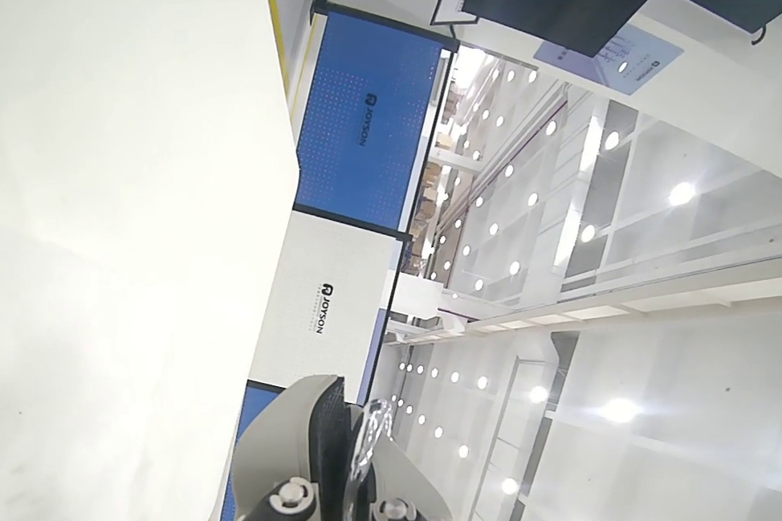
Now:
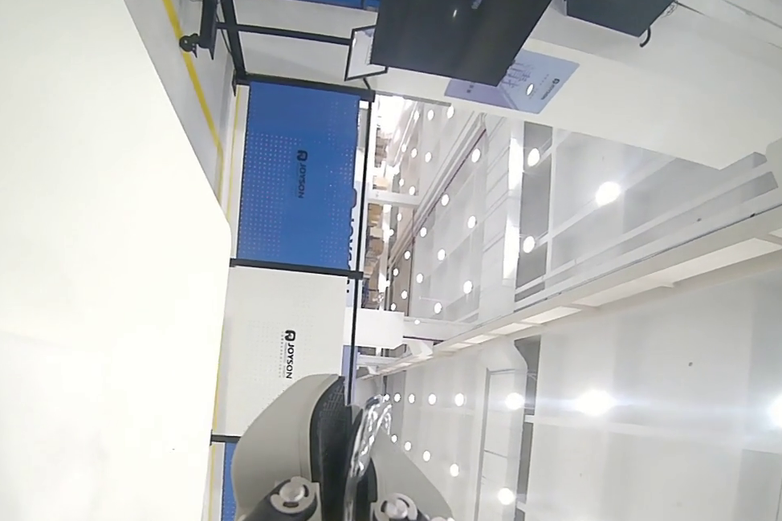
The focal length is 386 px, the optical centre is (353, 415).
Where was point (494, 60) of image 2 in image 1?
[595, 29]
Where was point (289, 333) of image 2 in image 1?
[326, 287]
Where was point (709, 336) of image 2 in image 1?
[753, 365]
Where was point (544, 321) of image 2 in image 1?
[587, 318]
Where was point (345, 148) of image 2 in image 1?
[417, 99]
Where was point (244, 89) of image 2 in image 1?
[321, 19]
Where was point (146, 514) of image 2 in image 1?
[182, 456]
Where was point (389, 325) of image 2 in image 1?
[426, 294]
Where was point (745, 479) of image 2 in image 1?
[754, 515]
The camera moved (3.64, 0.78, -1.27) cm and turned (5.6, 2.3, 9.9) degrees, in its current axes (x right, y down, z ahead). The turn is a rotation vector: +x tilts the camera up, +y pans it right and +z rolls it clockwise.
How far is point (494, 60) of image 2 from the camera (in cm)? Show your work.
Same point in image 1: (595, 29)
Lens distortion: too large to triangulate
Depth ≈ 205.7 cm
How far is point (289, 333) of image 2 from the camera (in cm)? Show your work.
Same point in image 1: (326, 287)
Lens distortion: small
With the camera's turn undone = (326, 287) rotated by (-5.6, -2.3, -9.9) degrees = (293, 335)
Shift in x = 293 - 289 = 4 px, too small to triangulate
Depth ≈ 311.1 cm
